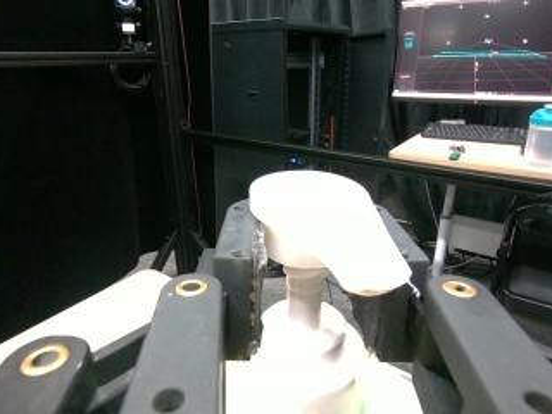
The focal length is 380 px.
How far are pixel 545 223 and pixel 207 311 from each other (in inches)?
48.96

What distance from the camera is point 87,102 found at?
1327 mm

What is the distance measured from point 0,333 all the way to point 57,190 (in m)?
0.516

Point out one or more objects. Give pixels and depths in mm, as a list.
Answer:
- teal shaker bottle [547,131]: 972 mm

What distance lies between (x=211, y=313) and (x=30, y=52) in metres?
1.321

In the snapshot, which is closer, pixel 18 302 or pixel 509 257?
pixel 509 257

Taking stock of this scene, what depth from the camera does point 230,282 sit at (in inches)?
3.10

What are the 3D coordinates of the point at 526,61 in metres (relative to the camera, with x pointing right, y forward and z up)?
(0.845, 1.264, 0.491)

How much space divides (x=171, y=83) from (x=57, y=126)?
436mm

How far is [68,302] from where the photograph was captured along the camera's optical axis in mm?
1442

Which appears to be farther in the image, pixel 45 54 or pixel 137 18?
pixel 137 18

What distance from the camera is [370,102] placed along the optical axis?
5.420 ft

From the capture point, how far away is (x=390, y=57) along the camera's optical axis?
146.9cm

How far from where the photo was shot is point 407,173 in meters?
1.029

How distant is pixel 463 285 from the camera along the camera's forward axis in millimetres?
74

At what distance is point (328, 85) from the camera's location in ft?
6.687

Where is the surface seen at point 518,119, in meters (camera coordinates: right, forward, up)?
(0.958, 1.483, 0.345)

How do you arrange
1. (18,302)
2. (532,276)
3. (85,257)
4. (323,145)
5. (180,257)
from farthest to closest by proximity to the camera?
(323,145) > (180,257) > (85,257) > (18,302) > (532,276)
